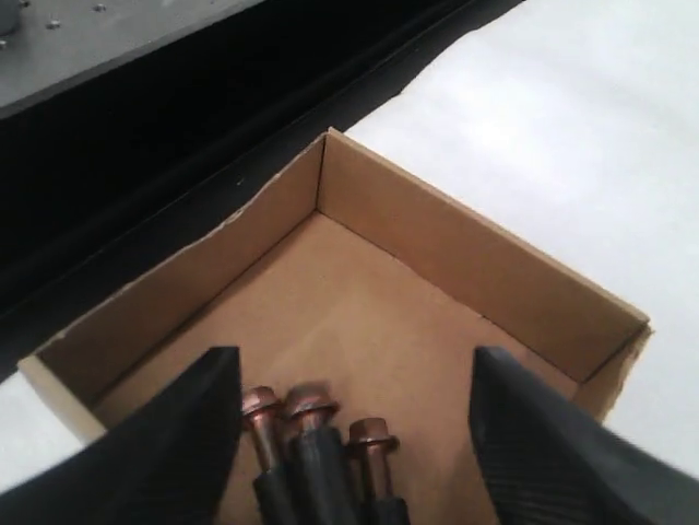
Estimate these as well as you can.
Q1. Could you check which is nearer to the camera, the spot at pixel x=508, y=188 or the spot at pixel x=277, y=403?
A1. the spot at pixel x=277, y=403

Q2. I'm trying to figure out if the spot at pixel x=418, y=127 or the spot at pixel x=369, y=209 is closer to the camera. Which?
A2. the spot at pixel x=369, y=209

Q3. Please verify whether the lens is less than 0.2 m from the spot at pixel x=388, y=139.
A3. no

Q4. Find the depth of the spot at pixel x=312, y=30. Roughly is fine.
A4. 0.33 m

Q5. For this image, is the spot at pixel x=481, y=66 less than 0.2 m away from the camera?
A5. no

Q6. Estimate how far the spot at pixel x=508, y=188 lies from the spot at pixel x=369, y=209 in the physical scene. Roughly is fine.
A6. 0.10 m

